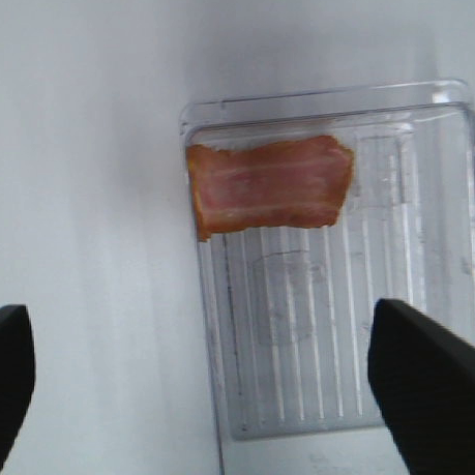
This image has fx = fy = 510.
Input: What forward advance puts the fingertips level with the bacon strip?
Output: 15.6 cm
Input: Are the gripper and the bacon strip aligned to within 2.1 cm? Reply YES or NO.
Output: NO
